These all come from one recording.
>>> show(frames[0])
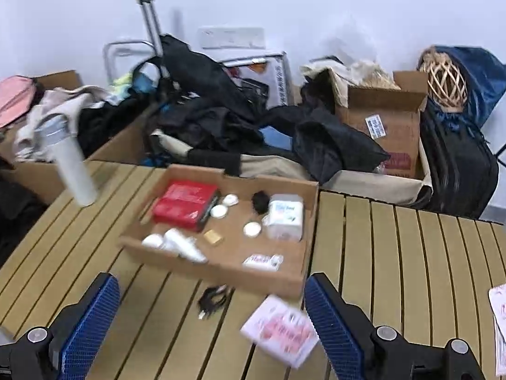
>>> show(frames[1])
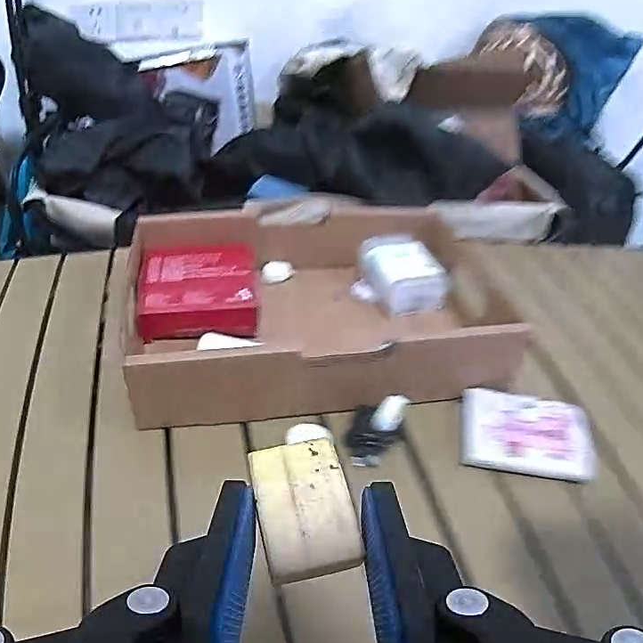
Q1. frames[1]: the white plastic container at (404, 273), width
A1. 0.088 m

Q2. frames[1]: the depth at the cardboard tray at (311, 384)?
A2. 0.394 m

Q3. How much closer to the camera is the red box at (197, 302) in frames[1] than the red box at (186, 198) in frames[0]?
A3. 0.108 m

